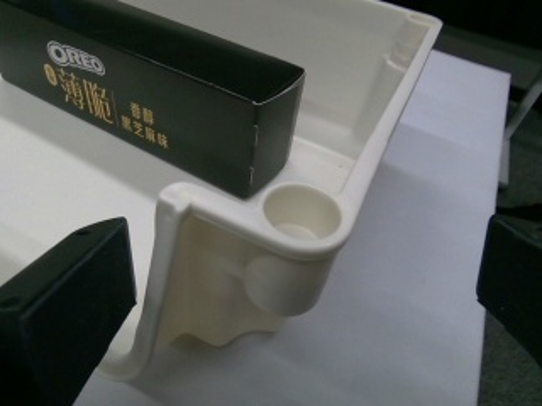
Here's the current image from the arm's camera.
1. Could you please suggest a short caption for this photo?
Oreo package in a white container
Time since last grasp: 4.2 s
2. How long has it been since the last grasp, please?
4.2 s
3. Which lies at the greater depth: the black box at (144,102) or the surface at (270,230)? Reply in plain English.
I think the black box at (144,102).
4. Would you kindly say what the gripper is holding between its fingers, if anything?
The gripper doesn't appear to be holding anything; its fingers are open.
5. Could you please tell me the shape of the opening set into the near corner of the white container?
Round
6. How far away does the surface at (271,154) sit from the point where this was shot? A rough figure will do. Reply in plain English.
About 0.18 m.
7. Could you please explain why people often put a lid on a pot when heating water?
A lid keeps heat in, so the water warms up faster and uses less energy.
